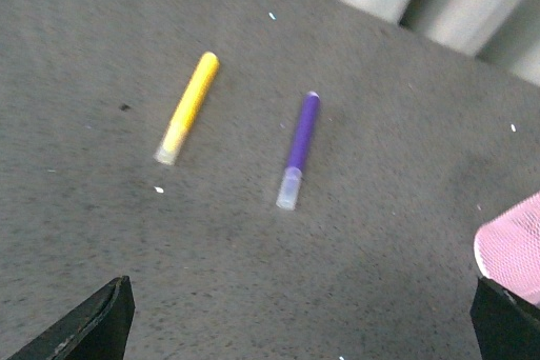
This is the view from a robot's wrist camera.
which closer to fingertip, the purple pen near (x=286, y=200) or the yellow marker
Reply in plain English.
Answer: That's the purple pen.
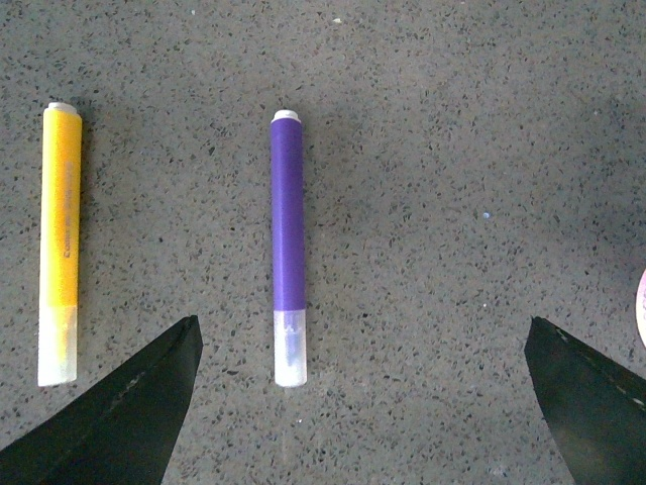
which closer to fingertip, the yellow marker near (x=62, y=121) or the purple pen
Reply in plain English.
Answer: That's the purple pen.
